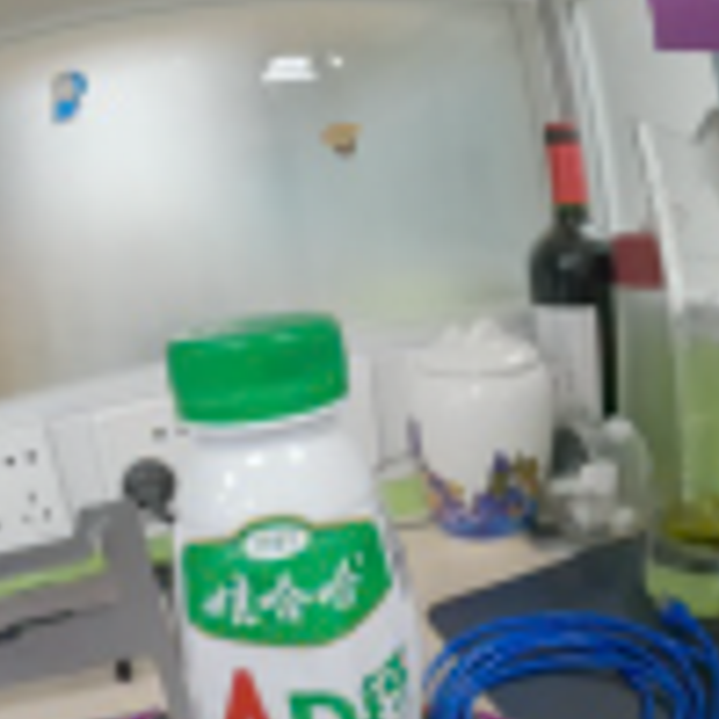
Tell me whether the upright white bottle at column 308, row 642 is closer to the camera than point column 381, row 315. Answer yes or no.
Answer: yes
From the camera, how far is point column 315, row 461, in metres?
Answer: It's roughly 0.124 m from the lens.
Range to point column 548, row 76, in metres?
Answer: Depth: 0.488 m.
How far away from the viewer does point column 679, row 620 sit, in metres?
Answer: About 0.290 m from the camera.
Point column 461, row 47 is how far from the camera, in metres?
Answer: Close to 0.482 m.
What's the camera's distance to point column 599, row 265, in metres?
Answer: Approximately 0.431 m.
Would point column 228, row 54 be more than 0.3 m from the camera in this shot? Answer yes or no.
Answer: yes
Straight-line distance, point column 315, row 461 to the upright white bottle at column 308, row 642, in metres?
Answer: 0.037 m
